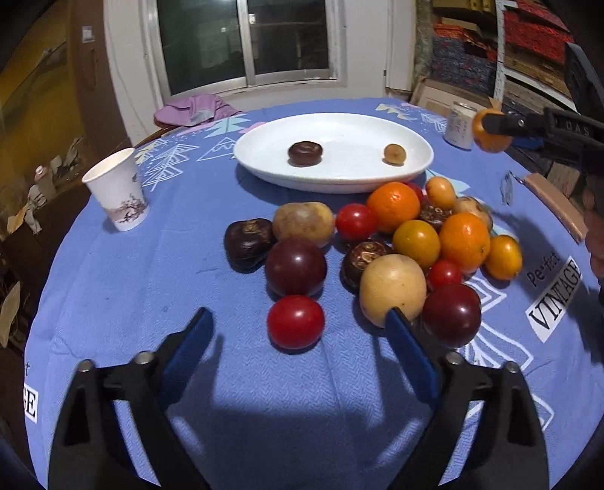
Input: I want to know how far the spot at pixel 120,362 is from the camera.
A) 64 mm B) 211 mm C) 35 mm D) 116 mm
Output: D) 116 mm
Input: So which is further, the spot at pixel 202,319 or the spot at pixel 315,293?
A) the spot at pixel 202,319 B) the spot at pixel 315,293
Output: B) the spot at pixel 315,293
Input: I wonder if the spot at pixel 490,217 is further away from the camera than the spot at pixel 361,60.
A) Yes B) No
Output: B) No
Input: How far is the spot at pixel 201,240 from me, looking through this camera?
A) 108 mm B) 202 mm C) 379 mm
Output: B) 202 mm
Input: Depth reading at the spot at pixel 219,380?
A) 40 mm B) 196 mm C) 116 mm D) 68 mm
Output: C) 116 mm
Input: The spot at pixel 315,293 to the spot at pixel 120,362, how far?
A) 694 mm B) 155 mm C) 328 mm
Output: B) 155 mm
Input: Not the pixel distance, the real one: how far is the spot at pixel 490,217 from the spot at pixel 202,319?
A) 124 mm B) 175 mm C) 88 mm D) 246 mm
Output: D) 246 mm
